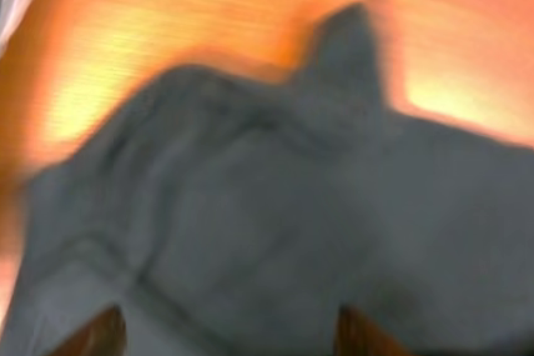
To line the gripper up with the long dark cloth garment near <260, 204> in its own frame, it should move 17 mm right and 57 mm down.
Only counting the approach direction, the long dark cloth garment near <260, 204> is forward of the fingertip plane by 159 mm.
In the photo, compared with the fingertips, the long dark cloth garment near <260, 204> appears higher.
